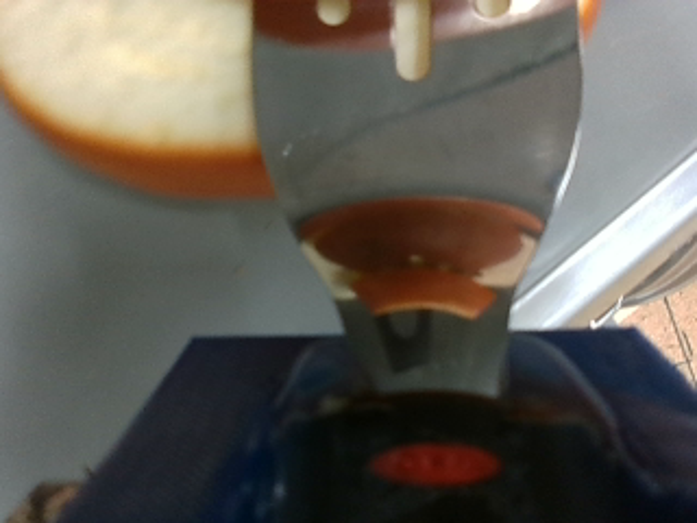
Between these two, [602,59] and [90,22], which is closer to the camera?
[90,22]

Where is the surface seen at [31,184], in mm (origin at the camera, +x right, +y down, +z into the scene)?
(-64, -15, 130)

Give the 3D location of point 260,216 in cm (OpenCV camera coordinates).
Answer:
(-1.9, -0.8, 12.7)

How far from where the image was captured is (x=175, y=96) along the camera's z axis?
0.299 ft

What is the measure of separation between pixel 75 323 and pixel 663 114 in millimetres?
118

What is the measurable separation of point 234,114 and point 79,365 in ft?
0.207

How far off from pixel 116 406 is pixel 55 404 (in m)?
0.012

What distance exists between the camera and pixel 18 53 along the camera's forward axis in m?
0.095

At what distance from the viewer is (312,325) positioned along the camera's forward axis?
0.125 m

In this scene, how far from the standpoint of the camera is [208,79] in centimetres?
9.1

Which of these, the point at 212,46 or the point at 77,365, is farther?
the point at 77,365

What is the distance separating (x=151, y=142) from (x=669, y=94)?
0.096m

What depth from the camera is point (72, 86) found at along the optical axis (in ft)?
0.307

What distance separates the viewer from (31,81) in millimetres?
95

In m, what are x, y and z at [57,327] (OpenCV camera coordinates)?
(-0.057, 0.013, 0.127)

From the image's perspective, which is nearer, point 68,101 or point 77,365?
point 68,101

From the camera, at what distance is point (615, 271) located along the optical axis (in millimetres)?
128

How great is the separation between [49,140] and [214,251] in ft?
0.120

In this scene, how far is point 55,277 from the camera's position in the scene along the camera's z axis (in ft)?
0.420

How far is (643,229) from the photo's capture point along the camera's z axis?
0.128 meters
